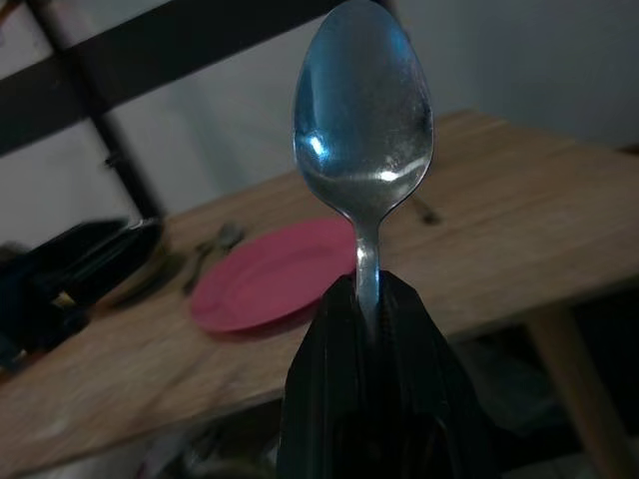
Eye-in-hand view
Question: Calculate the distance from the spoon located at [365, 130] to the surface at [375, 450]. Measure in millimetres. Number only.
Answer: 84

Question: Work out how far the surface at [420, 154] is from the camera's viewpoint. Measure in millimetres. Number only.
Answer: 119

Question: Say how far the surface at [398, 199] is from the surface at [50, 428]. Measure in millimetres. Number only.
Answer: 445

